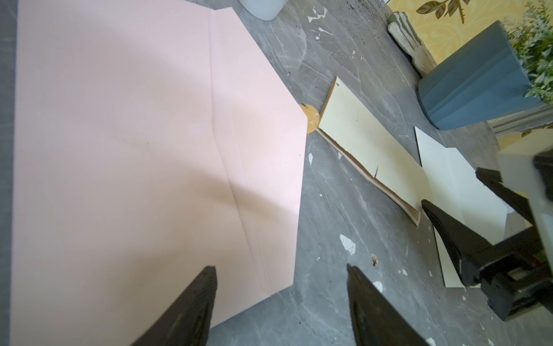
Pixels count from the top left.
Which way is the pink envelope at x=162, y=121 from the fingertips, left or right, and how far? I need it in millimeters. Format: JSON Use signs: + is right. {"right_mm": -74}
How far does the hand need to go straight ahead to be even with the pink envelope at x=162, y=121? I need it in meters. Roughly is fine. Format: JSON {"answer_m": 0.06}
